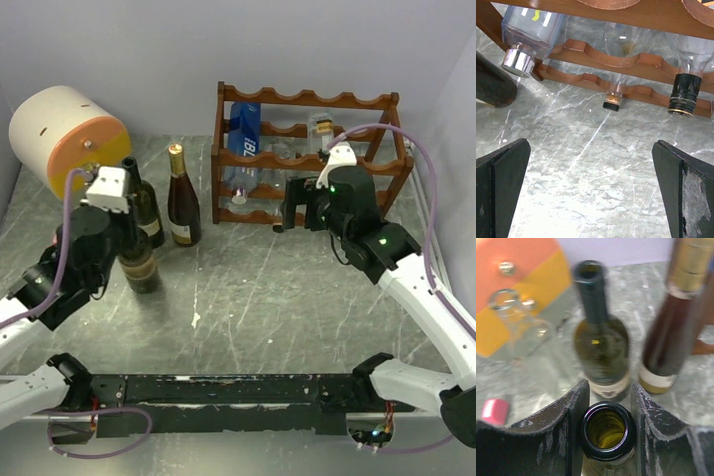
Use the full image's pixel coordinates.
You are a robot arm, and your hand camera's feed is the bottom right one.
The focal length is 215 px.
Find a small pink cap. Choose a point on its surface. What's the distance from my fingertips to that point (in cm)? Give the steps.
Where the fingertips would meet: pixel (611, 383), depth ≈ 14.9 cm
Small pink cap: pixel (495, 410), depth ≈ 37.7 cm
Forward = object depth - fingertip depth = 37.7 - 14.9 = 22.8 cm
Right of the fingertips ≈ -21.6 cm
Down from the fingertips ≈ 7.6 cm
Distance = sqrt(forward^2 + right^2 + down^2) = sqrt(22.8^2 + (-21.6)^2 + 7.6^2) = 32.3 cm
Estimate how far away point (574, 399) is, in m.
0.103
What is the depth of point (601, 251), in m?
0.567
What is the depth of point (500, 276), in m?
0.308
